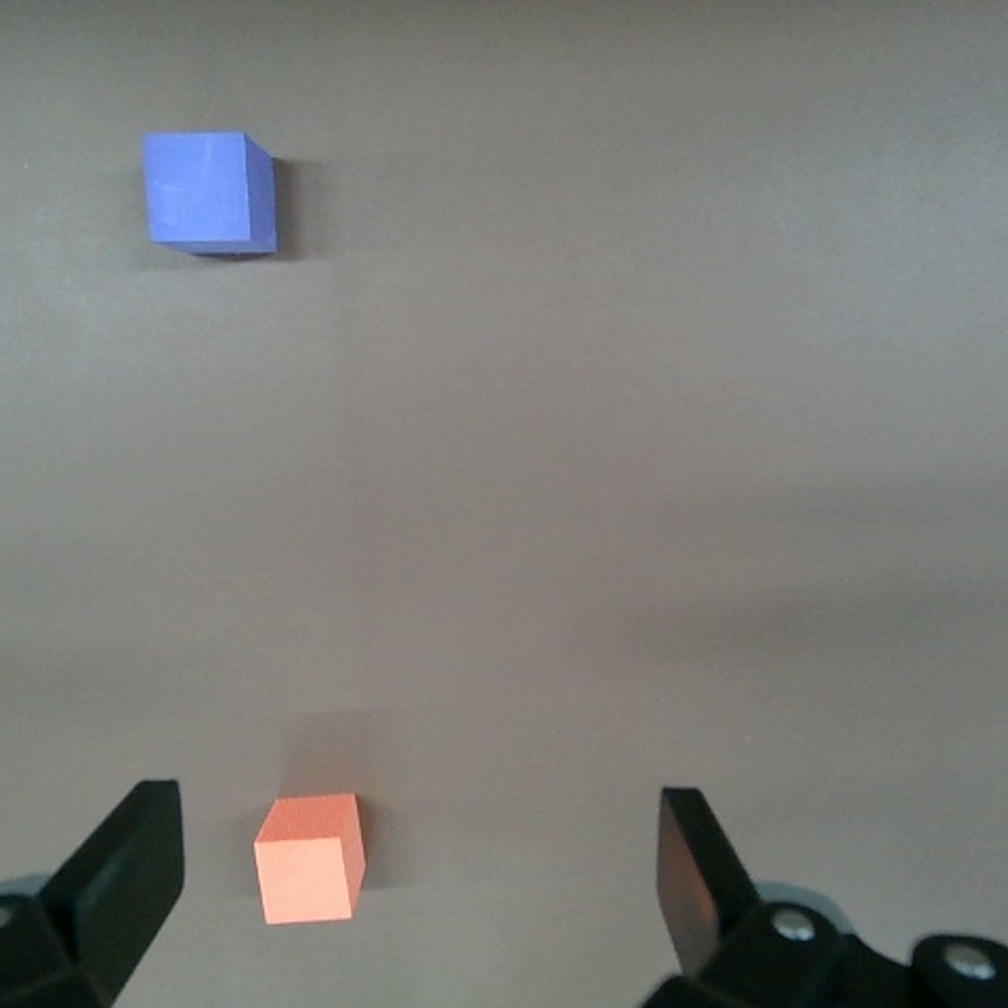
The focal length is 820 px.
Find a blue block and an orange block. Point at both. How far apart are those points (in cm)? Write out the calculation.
Blue block: pixel (208, 179), depth ≈ 46.9 cm
Orange block: pixel (311, 845), depth ≈ 55.3 cm
Difference across the image ≈ 42.3 cm
Depth difference = 55.3 − 46.9 = 8.4 cm
Distance = √(difference across the image² + depth difference²) = √(42.3² + 8.4²) = 43.1 cm
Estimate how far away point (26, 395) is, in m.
0.552
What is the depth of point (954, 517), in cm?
56.5
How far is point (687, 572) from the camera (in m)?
0.574
